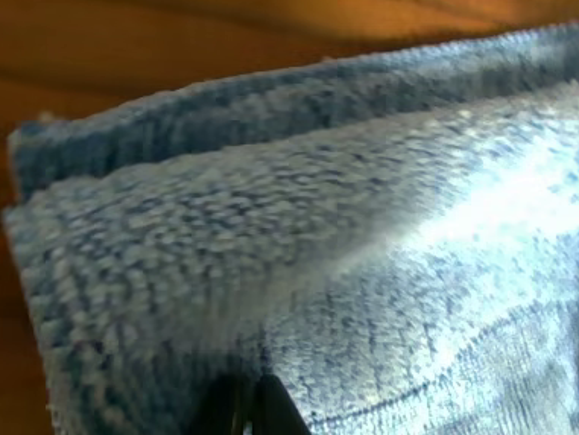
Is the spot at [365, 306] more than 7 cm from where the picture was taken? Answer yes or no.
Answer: Yes
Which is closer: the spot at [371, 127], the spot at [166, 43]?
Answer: The spot at [166, 43] is closest.
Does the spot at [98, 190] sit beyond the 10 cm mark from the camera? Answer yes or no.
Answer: No
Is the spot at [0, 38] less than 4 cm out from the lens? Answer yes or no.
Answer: No
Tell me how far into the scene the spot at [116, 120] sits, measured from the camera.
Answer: Around 8.2 cm.
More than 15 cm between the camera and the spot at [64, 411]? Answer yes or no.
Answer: No
